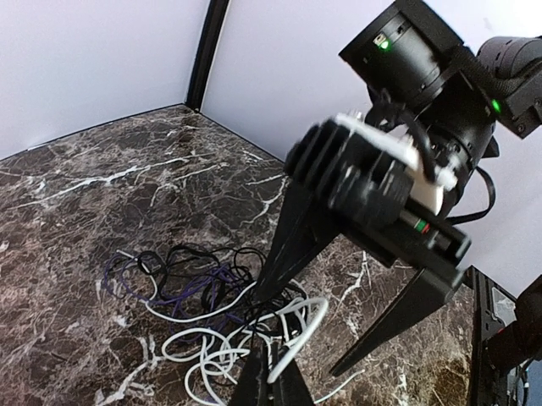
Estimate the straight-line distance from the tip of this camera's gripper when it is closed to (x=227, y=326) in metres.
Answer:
0.182

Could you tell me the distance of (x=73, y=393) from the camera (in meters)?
0.162

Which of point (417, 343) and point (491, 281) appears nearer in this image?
point (417, 343)

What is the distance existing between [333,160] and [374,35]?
109 mm

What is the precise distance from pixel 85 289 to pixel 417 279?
274mm

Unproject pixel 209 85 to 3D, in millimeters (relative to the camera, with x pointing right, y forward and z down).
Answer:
(-128, 638, -278)

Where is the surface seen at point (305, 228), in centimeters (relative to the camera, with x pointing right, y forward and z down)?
(2.5, 17.7, 1.5)

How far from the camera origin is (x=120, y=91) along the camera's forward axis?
1.593ft

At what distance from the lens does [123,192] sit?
350 mm

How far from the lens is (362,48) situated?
0.149m

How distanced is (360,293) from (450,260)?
9.26 inches

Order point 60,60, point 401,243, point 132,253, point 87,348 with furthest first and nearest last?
point 60,60, point 132,253, point 87,348, point 401,243

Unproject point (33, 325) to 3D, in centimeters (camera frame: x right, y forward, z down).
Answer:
(-20.6, 18.7, 10.8)

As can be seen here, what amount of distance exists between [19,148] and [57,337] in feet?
1.135

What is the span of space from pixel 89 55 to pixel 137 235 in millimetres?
327

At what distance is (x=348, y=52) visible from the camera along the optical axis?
6.17 inches

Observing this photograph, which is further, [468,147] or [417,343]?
[417,343]

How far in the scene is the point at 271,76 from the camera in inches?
21.71

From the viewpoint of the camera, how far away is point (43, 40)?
294 millimetres

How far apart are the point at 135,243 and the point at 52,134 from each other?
0.298 meters

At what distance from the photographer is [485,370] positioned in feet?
0.890

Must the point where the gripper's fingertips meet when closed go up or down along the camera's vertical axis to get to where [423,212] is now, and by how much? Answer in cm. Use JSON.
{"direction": "up", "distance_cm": 5.0}

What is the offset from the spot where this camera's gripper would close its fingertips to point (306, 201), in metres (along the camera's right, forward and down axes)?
(0.022, 0.075, -0.055)

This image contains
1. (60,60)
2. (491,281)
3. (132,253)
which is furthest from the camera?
(491,281)

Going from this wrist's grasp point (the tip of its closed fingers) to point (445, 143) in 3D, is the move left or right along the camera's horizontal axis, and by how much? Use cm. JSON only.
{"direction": "right", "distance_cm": 10.6}

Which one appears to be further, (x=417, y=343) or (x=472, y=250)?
(x=472, y=250)

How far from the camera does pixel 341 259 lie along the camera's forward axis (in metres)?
0.380
